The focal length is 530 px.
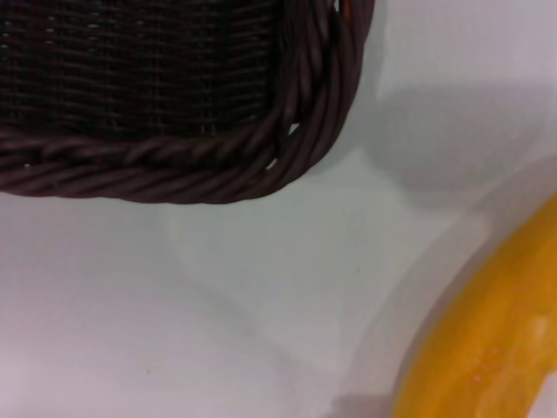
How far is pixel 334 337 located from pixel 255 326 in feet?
0.138

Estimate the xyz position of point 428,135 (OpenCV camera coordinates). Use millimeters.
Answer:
(72, -37, 265)

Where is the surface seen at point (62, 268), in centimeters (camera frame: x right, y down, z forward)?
(-12.3, 3.2, 29.3)

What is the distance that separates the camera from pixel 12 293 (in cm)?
29.7

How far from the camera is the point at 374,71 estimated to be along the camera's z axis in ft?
0.869

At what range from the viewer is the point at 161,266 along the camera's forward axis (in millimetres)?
286

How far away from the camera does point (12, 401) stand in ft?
0.976

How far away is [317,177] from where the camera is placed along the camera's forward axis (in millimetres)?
273

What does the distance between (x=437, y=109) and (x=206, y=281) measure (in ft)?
0.487

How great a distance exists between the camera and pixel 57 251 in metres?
0.293

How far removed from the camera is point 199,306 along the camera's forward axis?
0.284 m

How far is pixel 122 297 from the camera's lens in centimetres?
28.9

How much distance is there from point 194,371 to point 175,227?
78 mm

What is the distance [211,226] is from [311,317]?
71mm
